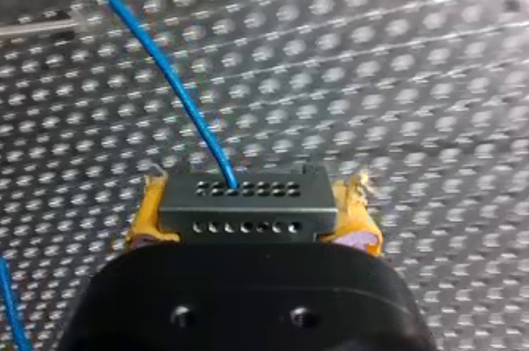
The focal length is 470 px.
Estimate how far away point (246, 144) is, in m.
0.316
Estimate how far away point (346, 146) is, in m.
0.302
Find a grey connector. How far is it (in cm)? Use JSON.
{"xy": [244, 198], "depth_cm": 11.8}
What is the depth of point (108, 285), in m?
0.079
